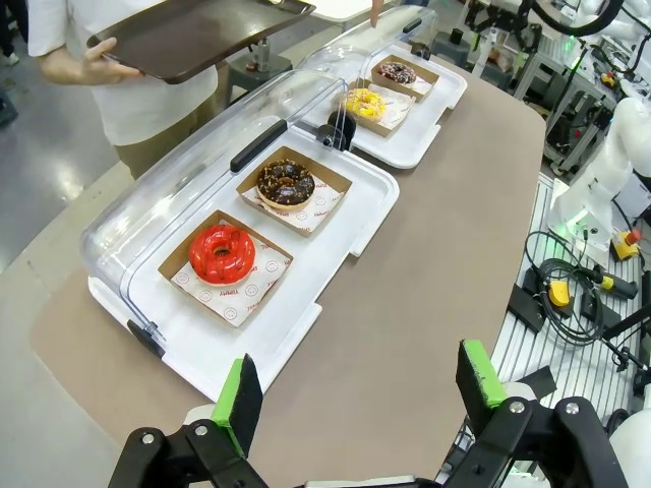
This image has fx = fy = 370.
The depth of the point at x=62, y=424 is 104 cm.
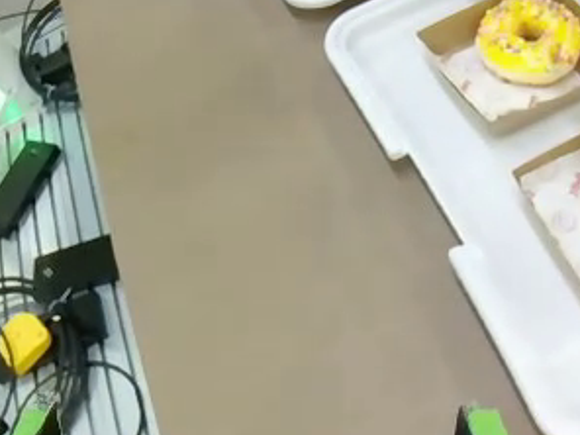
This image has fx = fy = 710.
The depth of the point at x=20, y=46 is 105 cm.
